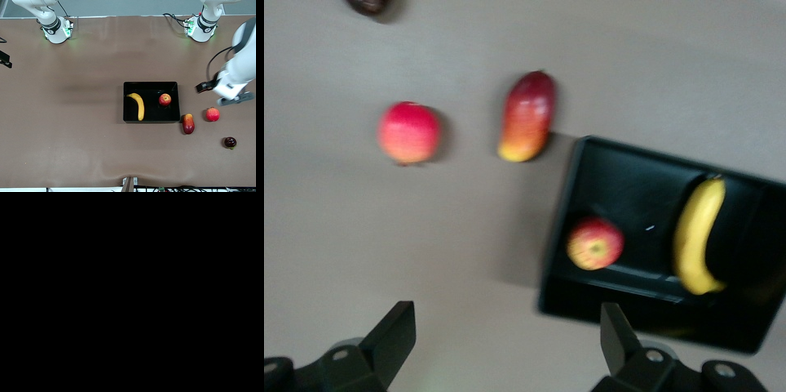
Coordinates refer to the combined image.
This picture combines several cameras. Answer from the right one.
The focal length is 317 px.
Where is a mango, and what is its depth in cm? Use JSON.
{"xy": [526, 116], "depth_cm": 39.4}
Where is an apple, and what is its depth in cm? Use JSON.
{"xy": [595, 243], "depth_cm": 43.0}
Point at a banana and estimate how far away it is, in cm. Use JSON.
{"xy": [698, 237], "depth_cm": 45.7}
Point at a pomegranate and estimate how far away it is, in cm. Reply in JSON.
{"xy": [408, 132], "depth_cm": 39.3}
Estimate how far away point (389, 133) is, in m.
0.393
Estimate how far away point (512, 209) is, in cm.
48.9
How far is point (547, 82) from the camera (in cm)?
39.3
